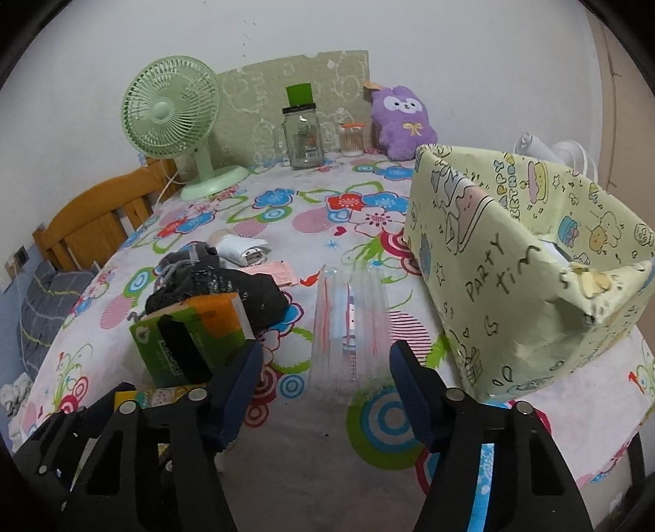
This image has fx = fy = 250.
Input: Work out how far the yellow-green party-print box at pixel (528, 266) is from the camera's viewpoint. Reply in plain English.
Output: It's about 63 mm away.
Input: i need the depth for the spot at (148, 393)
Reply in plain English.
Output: That's 115 mm.
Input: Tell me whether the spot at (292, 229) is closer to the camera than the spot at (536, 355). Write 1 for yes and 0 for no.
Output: 0
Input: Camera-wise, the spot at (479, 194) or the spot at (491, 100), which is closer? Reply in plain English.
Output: The spot at (479, 194) is closest.
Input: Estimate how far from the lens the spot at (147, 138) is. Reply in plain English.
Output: Around 335 mm.
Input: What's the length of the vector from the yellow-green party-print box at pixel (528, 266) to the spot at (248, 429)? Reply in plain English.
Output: Close to 154 mm.
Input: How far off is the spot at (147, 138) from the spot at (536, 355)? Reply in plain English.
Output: Somewhere around 581 mm.
